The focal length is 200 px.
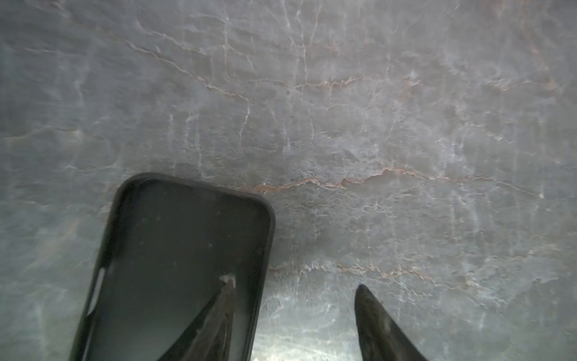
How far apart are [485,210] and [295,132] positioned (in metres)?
0.153

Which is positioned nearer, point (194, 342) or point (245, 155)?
point (194, 342)

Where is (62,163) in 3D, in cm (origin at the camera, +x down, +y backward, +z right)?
(-0.6, -9.4, -10.9)

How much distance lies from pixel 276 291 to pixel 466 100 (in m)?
0.184

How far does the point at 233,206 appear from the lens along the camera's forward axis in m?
0.103

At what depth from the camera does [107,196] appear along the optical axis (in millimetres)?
98

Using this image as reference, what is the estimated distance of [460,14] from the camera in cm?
15.5

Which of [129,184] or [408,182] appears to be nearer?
[129,184]

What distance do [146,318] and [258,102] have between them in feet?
0.381

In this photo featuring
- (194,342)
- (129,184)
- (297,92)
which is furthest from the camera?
(297,92)

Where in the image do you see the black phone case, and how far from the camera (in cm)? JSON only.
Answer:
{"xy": [174, 265], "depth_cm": 9.9}

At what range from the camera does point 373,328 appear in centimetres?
7.0

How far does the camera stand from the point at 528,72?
16.9cm

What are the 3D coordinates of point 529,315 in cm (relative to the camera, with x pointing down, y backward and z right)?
(10.1, -15.7, 18.3)

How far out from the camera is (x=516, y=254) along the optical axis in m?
0.157

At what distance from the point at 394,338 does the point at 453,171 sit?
0.128m

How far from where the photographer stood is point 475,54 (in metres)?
0.156

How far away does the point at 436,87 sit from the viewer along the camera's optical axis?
146mm
